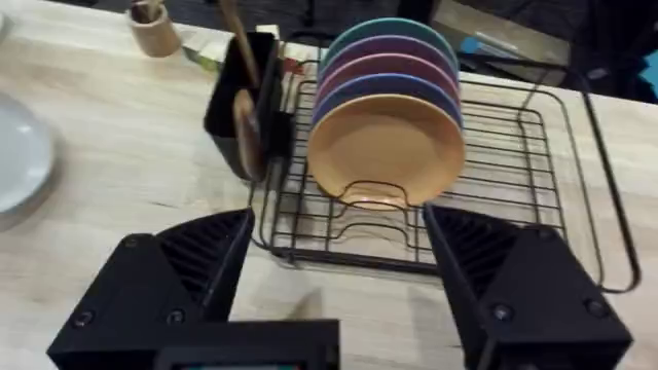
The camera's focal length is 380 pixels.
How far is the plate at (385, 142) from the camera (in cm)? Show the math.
Real size ≈ 17.2 cm
Edges: (308, 152), (464, 152)
Apparent size = 464 - 308 = 156 px
Depth = focal length * real size / apparent size = 380 * 17.2 / 156 = 41.9 cm
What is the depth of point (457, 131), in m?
0.386
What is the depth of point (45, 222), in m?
0.456
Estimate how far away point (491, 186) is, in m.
0.529
